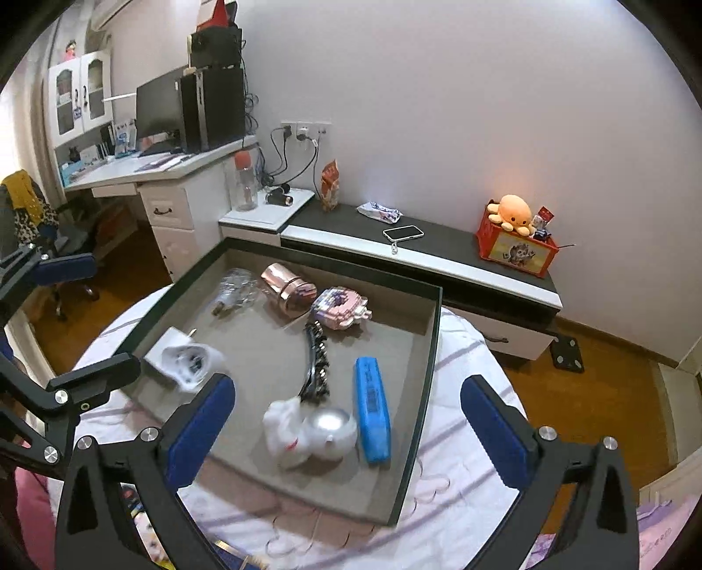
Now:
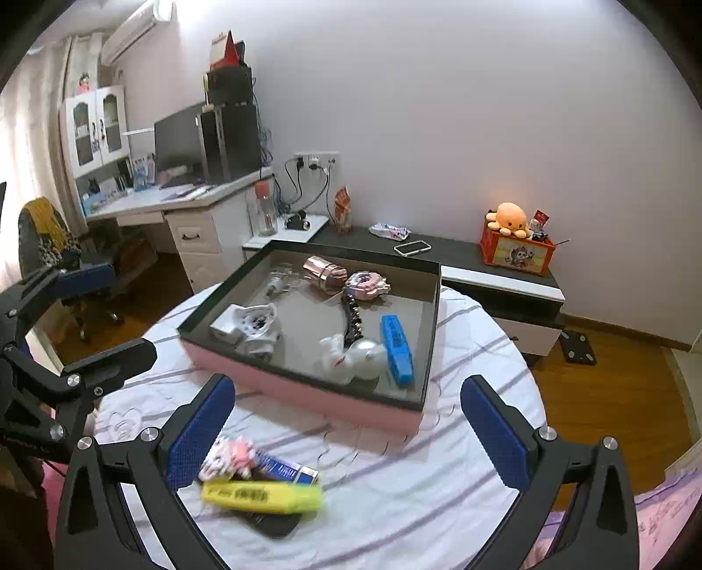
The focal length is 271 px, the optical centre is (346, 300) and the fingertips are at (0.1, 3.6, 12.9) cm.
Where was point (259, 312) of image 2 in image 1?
[196, 351]
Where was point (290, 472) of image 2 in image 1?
[234, 560]
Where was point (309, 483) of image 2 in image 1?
out of view
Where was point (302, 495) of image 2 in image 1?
out of view
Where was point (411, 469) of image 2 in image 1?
[375, 564]
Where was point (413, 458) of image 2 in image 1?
[378, 553]
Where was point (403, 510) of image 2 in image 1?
out of view
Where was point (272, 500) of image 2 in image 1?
out of view
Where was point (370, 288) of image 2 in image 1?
[344, 316]
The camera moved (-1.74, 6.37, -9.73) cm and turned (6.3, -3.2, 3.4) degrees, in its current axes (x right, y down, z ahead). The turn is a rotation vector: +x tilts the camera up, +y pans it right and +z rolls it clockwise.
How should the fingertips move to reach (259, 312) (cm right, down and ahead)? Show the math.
Match in image 1: (196, 351)
Lens distortion: too large to triangulate
Depth ≈ 31.2 cm
Right of the camera ≈ -10.3 cm
Down from the camera ≈ 1.4 cm
Offset = (right, down, depth) - fingertips = (-10.3, 1.4, 31.2) - (0.1, 3.6, 12.9) = (-10.4, -2.2, 18.3) cm
Is that point where the fingertips would close? no
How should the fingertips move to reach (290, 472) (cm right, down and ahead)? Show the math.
Match in image 1: (234, 560)
Lens distortion: too large to triangulate
Depth ≈ 19.6 cm
Right of the camera ≈ -4.8 cm
Down from the camera ≈ 14.8 cm
Offset = (right, down, depth) - fingertips = (-4.8, 14.8, 19.6) - (0.1, 3.6, 12.9) = (-4.9, 11.2, 6.7) cm
Is that point where the fingertips would close? no
